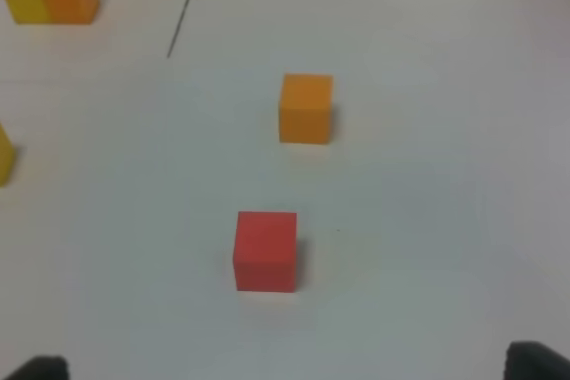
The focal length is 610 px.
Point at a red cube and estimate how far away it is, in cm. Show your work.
Position in the image: (265, 234)
Opposite edges: (264, 291), (265, 212)
Span in the image = √((265 − 264)² + (291 − 212)²) = 79 px
Real span ≈ 5.4 cm
Distance = focal length × real span / span in the image = 610 × 5.4 / 79 = 41.7 cm
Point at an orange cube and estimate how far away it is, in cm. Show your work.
Position in the image: (305, 98)
Opposite edges: (304, 142), (306, 75)
Span in the image = √((306 − 304)² + (142 − 75)²) = 67 px
Real span ≈ 5.3 cm
Distance = focal length × real span / span in the image = 610 × 5.3 / 67 = 48.3 cm
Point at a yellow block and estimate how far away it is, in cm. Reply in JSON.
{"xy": [32, 9], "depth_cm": 60.8}
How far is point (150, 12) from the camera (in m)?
0.630
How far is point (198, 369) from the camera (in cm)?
38.5
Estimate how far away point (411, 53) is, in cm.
58.1
